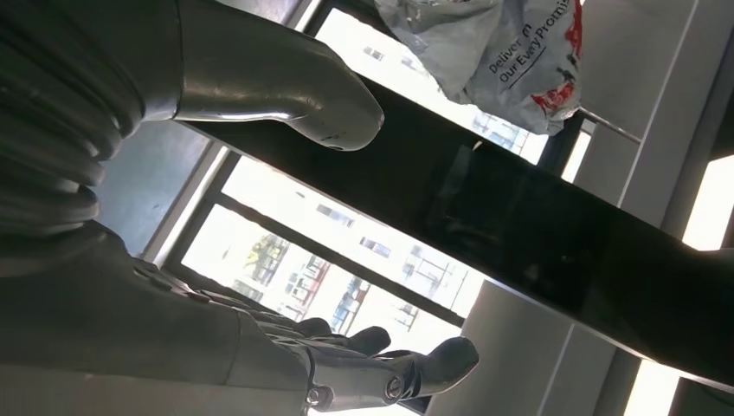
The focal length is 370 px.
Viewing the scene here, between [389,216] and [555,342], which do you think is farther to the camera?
[555,342]

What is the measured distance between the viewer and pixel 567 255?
0.417 meters

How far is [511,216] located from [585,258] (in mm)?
96

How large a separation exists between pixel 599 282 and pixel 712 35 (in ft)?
12.485

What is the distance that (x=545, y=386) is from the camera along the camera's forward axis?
2240 mm

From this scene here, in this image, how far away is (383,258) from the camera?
272.6 cm

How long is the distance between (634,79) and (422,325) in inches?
101.36

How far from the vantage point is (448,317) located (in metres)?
2.677

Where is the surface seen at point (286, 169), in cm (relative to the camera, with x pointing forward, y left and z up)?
(40.9, 8.7, 4.8)

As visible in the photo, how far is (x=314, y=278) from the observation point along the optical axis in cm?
269.7

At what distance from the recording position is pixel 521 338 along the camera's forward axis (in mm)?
2291

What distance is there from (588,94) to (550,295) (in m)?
3.162

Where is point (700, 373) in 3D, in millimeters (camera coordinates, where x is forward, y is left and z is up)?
(393, -354, -171)

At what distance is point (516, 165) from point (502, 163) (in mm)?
16

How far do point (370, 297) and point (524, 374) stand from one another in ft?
3.600

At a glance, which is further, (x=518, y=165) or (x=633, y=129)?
(x=633, y=129)

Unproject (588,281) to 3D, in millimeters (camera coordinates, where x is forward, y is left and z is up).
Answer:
(416, -248, -76)

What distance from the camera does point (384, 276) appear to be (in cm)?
271.6

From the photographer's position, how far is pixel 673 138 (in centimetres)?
281.5

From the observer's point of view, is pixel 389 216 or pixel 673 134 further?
pixel 673 134

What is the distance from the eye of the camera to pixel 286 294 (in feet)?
8.794
